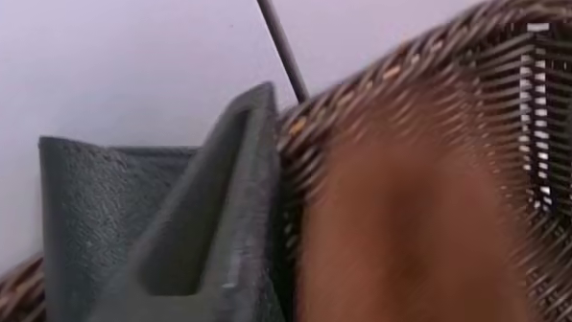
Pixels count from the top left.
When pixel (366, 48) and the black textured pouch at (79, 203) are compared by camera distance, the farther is pixel (366, 48).
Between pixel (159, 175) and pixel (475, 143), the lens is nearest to pixel (159, 175).
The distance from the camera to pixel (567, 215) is 10.3 inches.
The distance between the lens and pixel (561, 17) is 8.6 inches.
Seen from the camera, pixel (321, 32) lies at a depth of 8.4 inches.
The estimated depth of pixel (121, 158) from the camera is 6.9 inches.
